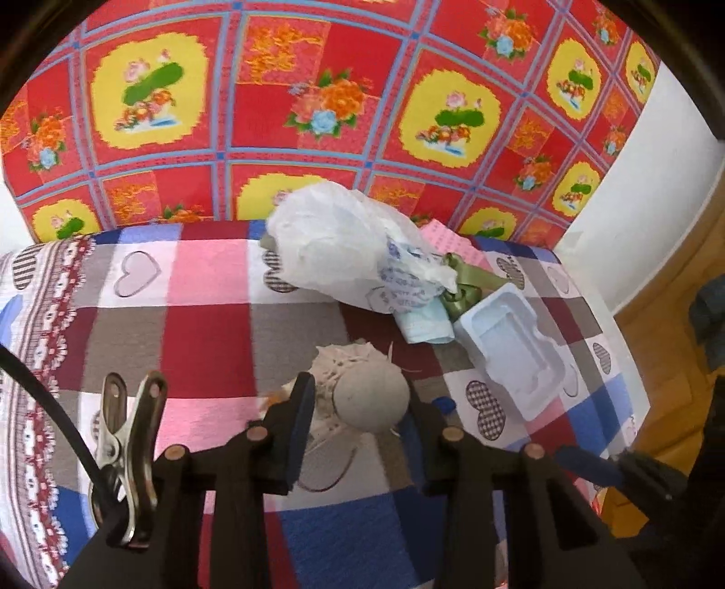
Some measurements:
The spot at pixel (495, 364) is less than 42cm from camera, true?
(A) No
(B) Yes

B

